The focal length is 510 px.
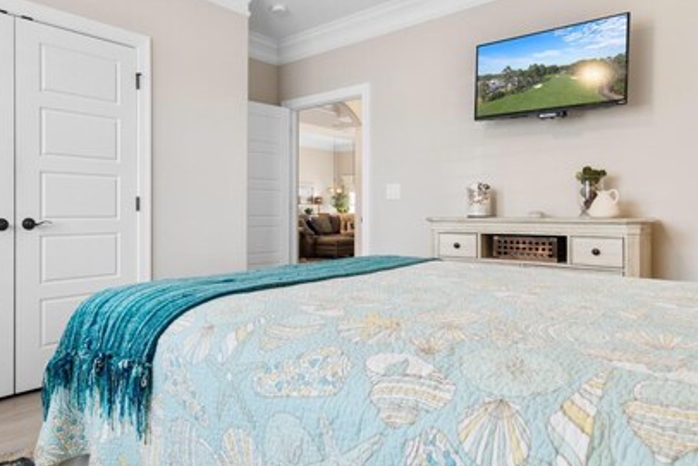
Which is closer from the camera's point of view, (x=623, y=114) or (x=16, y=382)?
(x=16, y=382)

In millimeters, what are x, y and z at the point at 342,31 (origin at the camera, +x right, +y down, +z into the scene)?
(-74, -1833, 4535)

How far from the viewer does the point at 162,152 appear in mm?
3338

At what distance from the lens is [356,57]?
178 inches

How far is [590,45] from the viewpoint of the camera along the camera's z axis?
10.7 ft

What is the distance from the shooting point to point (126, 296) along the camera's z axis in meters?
1.30

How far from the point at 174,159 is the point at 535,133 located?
253 cm

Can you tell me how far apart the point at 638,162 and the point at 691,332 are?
2.60m

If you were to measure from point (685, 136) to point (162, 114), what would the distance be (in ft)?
10.6

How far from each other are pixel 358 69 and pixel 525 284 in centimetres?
330

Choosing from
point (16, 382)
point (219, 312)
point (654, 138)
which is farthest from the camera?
point (654, 138)

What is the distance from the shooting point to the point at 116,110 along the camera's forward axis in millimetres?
3046

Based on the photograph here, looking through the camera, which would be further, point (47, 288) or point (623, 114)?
point (623, 114)

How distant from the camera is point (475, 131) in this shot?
3.89 meters

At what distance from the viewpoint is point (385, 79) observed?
14.2 feet

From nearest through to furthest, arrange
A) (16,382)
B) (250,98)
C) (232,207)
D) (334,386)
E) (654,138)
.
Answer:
1. (334,386)
2. (16,382)
3. (654,138)
4. (232,207)
5. (250,98)

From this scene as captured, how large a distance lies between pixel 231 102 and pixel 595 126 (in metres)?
2.55

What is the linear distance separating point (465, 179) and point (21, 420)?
3227 millimetres

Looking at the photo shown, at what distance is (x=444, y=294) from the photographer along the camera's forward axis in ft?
4.63

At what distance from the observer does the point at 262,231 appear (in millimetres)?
4838

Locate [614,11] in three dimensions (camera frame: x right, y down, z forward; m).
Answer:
(1.64, -1.40, 3.33)

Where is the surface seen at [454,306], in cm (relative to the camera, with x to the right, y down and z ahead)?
(24, 17, 124)

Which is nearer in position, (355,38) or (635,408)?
(635,408)
